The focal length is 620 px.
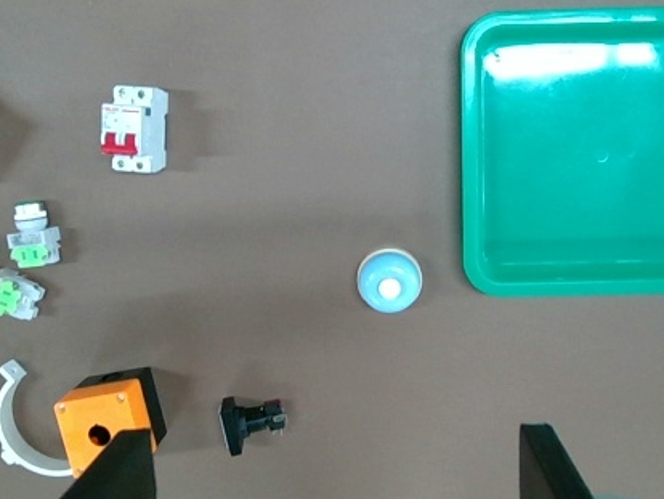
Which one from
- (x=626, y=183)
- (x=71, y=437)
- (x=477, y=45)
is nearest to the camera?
(x=477, y=45)

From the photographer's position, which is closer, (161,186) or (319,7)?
(319,7)

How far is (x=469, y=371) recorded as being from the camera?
636mm

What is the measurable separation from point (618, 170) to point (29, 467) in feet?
2.203

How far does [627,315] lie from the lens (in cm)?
60.6

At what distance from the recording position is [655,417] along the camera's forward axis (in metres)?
0.626

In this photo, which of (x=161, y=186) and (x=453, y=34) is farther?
(x=161, y=186)

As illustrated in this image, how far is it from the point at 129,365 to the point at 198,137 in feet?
0.820

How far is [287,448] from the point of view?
0.674 metres

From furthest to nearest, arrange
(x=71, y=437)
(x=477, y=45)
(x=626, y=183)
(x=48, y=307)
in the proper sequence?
(x=48, y=307)
(x=71, y=437)
(x=626, y=183)
(x=477, y=45)

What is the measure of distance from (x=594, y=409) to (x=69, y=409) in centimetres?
51.8

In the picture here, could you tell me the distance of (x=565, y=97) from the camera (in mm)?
568

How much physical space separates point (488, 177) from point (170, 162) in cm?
31.2

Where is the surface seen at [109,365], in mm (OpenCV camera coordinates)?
(-230, 119, 673)

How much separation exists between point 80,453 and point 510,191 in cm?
48.4

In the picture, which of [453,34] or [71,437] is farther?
[71,437]

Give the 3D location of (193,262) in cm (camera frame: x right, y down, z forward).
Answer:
(-13.9, 1.2, 64.0)

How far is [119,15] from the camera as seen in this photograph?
595mm

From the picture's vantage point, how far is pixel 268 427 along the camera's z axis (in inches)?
25.66

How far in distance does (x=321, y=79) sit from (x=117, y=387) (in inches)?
13.97

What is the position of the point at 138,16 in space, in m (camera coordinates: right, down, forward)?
(-0.184, -0.223, 0.594)

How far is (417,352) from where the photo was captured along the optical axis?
637mm

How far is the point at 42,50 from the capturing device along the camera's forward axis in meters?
0.610
